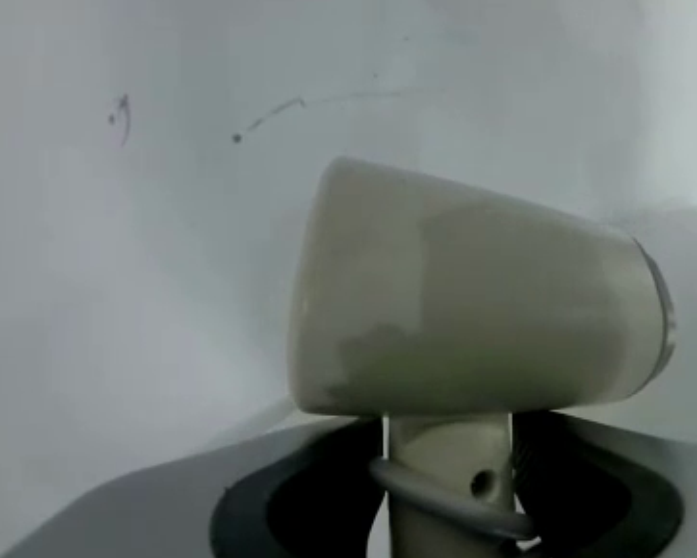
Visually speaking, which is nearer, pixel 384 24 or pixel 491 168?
pixel 384 24

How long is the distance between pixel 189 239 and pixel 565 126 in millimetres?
323

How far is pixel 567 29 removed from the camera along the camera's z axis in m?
0.160

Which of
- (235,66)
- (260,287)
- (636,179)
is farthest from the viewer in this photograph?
(636,179)

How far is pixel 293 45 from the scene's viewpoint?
0.469ft

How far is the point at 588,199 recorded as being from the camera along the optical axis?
252mm

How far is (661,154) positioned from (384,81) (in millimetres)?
464

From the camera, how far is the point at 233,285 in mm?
195

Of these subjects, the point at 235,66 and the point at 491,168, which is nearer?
the point at 235,66

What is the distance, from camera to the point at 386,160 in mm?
186

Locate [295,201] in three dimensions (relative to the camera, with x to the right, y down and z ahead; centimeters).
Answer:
(-3.4, -4.7, 18.3)

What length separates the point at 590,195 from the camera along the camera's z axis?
0.250 metres

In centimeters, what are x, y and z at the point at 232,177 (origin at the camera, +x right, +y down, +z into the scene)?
(-6.8, -5.6, 16.7)

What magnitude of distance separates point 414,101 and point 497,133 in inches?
3.10

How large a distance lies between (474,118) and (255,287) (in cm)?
19.7

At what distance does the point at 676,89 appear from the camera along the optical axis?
0.206 m

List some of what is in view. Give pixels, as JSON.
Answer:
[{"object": "hair dryer", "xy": [463, 318]}]

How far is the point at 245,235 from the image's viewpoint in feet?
0.601
